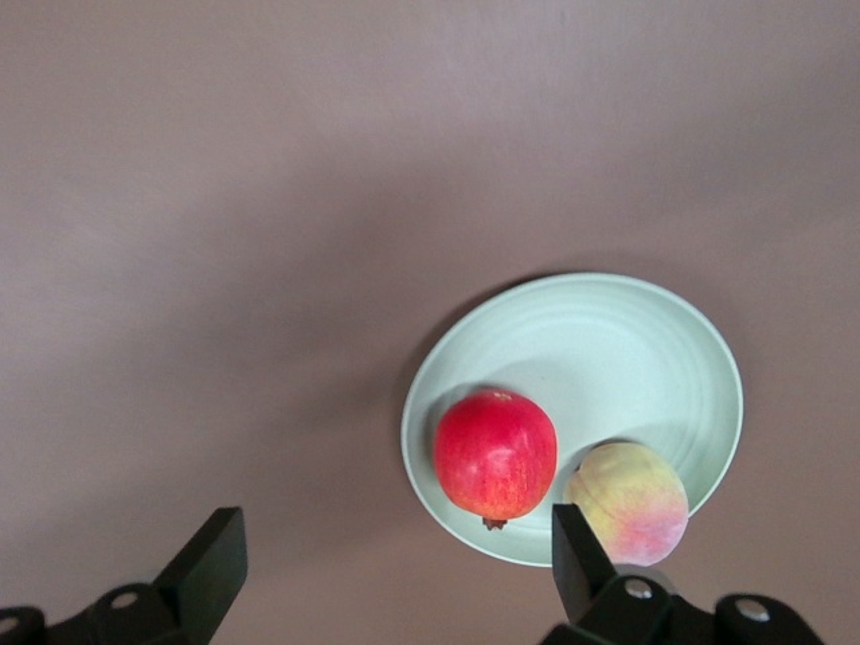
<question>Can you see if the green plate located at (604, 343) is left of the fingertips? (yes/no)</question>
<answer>No</answer>
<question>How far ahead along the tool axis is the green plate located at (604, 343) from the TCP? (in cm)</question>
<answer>About 17.3 centimeters</answer>
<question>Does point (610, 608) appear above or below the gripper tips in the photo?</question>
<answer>Below</answer>
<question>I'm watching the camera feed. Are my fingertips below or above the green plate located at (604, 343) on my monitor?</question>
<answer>Below</answer>
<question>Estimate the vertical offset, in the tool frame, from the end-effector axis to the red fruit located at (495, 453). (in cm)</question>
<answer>2.7 centimeters down</answer>
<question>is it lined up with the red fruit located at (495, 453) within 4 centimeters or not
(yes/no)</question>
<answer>No</answer>
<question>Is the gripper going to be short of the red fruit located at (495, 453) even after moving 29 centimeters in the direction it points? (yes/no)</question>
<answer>No</answer>
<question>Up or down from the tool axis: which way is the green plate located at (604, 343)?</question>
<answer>Up</answer>
